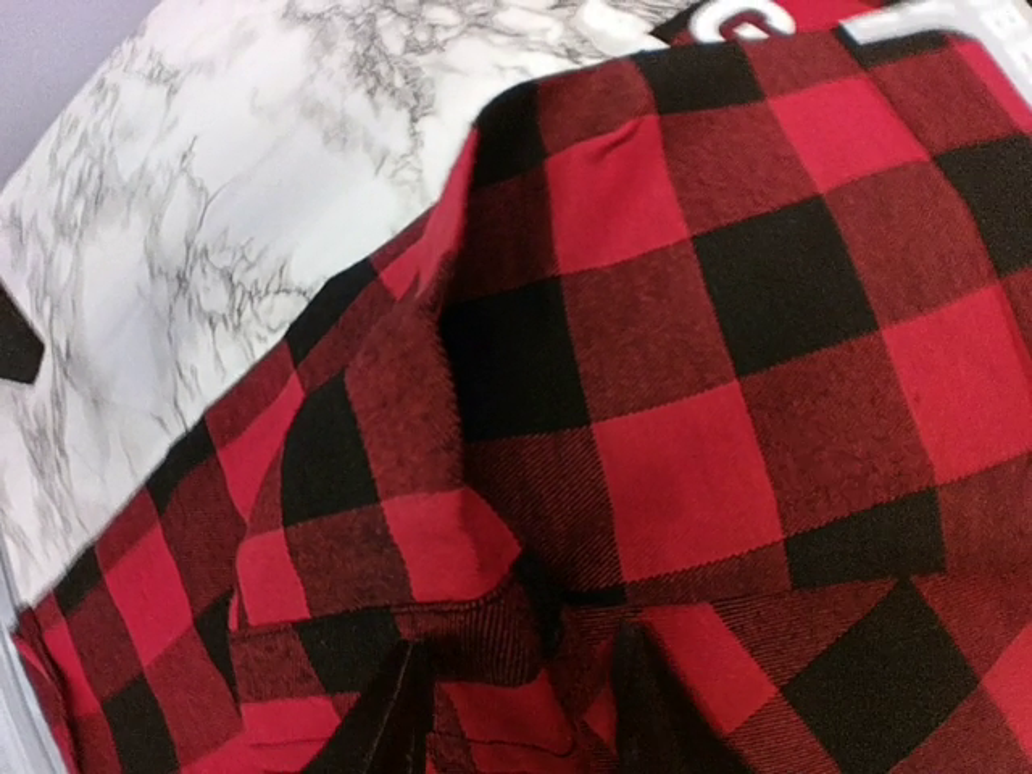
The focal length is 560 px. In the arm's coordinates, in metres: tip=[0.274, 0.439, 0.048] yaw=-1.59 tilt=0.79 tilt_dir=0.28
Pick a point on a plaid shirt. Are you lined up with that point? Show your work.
Plaid shirt: at (632, 474)
Where the gripper would land if it went straight down: (508, 664)
Error right in the picture ~ 0.022 m
Error up in the picture ~ 0.037 m
Picture right, in the arm's axes = (cos(yaw), sin(yaw)) = (cos(-1.59), sin(-1.59)) = (-0.019, -1.000)
Picture up, in the arm's axes = (-sin(yaw), cos(yaw)) = (1.000, -0.019)
Move = error right * picture right + error up * picture up = 0.022 * (-0.019, -1.000) + 0.037 * (1.000, -0.019) = (0.037, -0.023) m
Target = tip + move = (0.274, 0.439) + (0.037, -0.023) = (0.311, 0.416) m
Distance to move = sqrt(0.037**2 + (-0.023)**2) = 0.044 m
Lined up (within 0.02 m)? 0.044 >= 0.02, so no
